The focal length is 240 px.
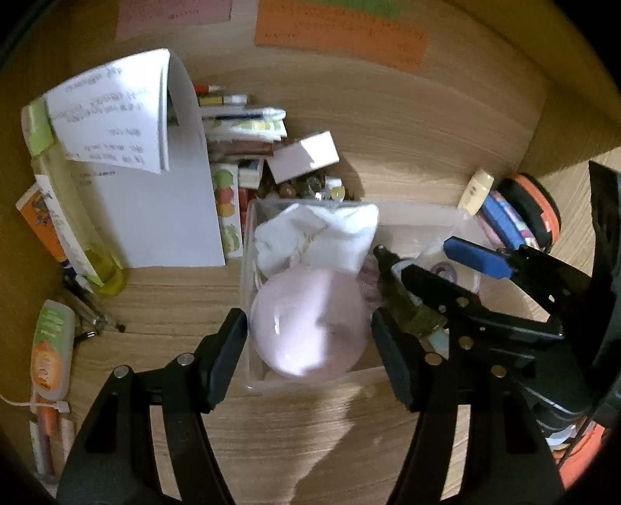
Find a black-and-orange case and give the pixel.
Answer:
[531,210]

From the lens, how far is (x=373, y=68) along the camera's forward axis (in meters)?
0.22

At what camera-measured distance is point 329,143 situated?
0.23m

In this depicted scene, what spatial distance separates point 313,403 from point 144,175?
0.765 ft

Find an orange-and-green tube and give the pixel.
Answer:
(52,349)

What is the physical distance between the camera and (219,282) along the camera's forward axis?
0.764 feet

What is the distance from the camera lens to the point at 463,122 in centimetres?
27.8

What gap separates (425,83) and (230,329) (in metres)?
0.35

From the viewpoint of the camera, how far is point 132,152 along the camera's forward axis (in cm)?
10.1

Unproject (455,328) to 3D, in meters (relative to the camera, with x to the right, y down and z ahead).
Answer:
(0.068, 0.036, 0.093)

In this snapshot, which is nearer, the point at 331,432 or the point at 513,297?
the point at 331,432

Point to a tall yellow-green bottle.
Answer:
[70,217]

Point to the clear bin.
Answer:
(248, 295)

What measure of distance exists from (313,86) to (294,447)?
1.178 ft

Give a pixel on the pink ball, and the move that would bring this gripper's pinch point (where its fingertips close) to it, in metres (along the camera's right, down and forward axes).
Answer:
(310, 323), offset (0.000, -0.008, -0.044)

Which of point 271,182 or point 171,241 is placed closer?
point 171,241

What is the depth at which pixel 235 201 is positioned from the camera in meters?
0.21

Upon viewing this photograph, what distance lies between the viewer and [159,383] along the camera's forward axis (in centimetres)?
6.2

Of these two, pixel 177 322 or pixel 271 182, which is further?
pixel 271 182

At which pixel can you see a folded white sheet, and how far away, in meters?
[128, 128], 0.090 meters

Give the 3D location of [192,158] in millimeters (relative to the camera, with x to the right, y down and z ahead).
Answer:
(-89, -70, 154)

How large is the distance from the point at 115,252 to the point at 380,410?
30.9 centimetres

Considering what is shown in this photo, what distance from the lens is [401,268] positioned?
16.7cm
